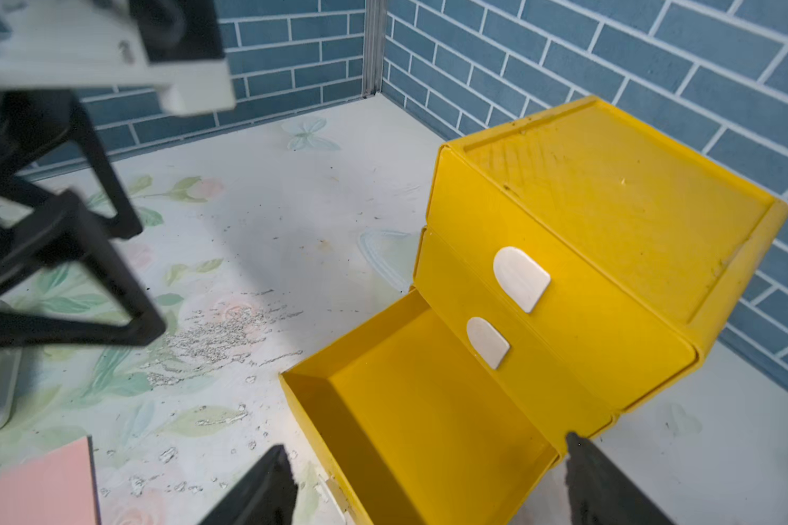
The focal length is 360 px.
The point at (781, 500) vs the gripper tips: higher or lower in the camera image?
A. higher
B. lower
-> B.
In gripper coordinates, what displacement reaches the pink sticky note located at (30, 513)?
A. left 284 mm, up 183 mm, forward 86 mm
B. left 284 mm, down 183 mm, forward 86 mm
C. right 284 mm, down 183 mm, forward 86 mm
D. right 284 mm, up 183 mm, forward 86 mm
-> B.
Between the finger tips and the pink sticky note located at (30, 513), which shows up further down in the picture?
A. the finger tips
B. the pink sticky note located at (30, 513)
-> B.
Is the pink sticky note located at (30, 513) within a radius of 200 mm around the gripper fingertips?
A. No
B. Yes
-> A.
